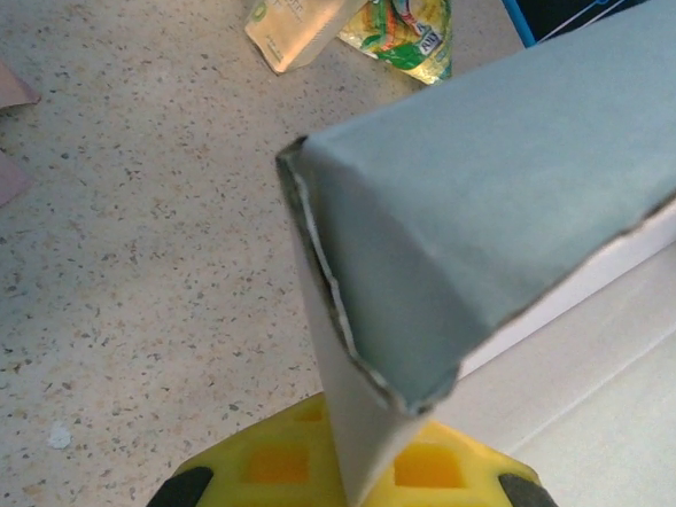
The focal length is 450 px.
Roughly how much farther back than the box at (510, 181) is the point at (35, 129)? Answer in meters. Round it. The gap is 0.16 m.
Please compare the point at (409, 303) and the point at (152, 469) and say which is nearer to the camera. The point at (409, 303) is the nearer one.
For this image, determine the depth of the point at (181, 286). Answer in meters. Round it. I'd say 0.22 m.
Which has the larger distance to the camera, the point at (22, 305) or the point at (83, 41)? The point at (83, 41).
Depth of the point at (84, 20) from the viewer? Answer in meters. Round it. Depth: 0.24 m.
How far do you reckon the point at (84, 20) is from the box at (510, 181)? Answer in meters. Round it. I'd say 0.27 m.
